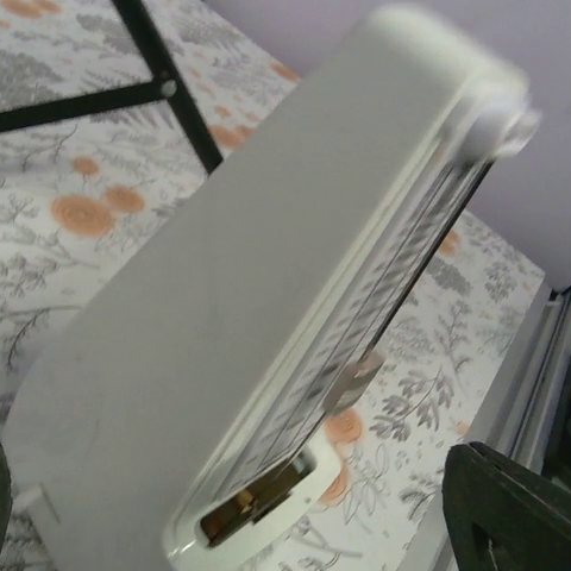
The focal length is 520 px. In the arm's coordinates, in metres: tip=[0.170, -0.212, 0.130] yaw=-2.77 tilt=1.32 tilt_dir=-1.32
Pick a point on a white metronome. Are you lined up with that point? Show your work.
White metronome: pixel (173, 458)
Going straight down, the gripper lands: below the picture
Gap right in the picture ≈ 0.001 m
Gap up in the picture ≈ 0.023 m
Picture right, in the arm's axes = (cos(yaw), sin(yaw)) = (cos(-2.77), sin(-2.77)) = (-0.932, -0.363)
Picture up, in the arm's axes = (-sin(yaw), cos(yaw)) = (0.363, -0.932)
Move = gap right × picture right + gap up × picture up = 0.001 × (-0.932, -0.363) + 0.023 × (0.363, -0.932) = (0.007, -0.022) m
Target = tip + move = (0.170, -0.212) + (0.007, -0.022) = (0.177, -0.234) m
Distance to move = √(0.007² + (-0.022)²) = 0.023 m
Lined up (within 0.02 m)? 0.023 ≥ 0.02, so no
